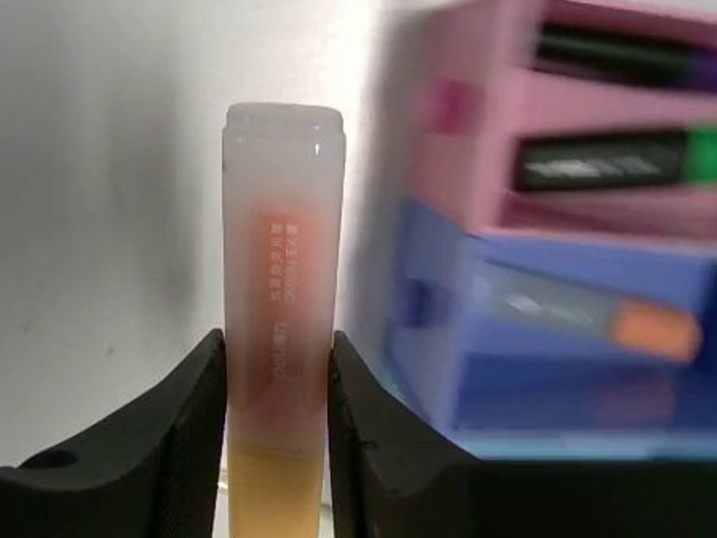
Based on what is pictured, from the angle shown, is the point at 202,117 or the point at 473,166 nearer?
the point at 473,166

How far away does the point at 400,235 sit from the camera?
0.27 metres

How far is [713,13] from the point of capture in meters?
0.28

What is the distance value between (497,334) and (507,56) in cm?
14.6

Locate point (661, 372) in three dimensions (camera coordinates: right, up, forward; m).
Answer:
(0.142, -0.049, 0.305)

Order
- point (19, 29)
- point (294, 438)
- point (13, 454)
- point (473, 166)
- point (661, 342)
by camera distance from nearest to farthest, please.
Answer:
point (294, 438)
point (473, 166)
point (19, 29)
point (13, 454)
point (661, 342)

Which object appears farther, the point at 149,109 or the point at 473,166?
the point at 149,109

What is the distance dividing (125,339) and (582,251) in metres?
0.21

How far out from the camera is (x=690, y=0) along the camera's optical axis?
27.3 centimetres

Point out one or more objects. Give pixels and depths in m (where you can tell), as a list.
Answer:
- clear highlighter [281,300]
- green-capped marker [641,162]: 0.263 m

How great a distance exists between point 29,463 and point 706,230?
0.933 feet

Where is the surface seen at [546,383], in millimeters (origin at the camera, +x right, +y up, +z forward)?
(80, -49, 274)

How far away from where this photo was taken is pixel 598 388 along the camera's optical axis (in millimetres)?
277

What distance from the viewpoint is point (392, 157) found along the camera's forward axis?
0.863 ft

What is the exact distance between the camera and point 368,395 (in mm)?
103

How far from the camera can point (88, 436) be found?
0.269ft

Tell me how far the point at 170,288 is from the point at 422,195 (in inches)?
4.36

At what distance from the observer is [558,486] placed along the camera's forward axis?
0.110 ft
